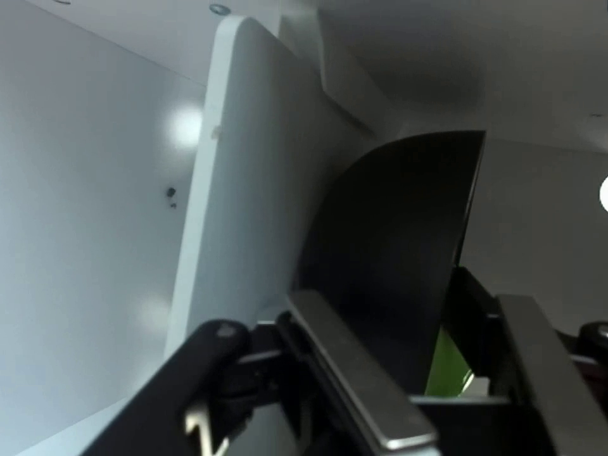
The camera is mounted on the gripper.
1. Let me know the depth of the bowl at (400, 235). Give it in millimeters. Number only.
166
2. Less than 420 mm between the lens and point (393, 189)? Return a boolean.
true
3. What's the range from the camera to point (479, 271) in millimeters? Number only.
380
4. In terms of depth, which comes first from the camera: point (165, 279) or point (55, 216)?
point (55, 216)
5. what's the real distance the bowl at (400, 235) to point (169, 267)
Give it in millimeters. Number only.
243
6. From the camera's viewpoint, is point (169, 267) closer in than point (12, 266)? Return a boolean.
false
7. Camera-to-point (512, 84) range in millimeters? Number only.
203
